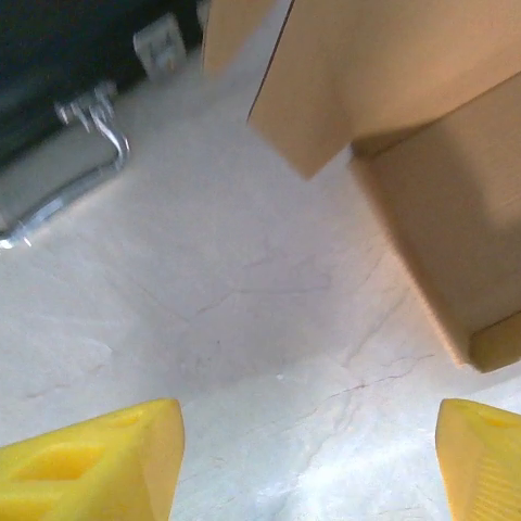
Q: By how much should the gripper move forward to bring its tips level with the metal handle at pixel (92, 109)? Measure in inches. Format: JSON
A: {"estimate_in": 7.2}
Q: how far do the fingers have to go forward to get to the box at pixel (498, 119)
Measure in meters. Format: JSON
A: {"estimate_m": 0.215}
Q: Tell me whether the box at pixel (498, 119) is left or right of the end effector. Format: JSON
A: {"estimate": "right"}
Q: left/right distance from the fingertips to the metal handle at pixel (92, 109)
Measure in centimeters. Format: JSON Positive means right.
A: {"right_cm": -12.0}
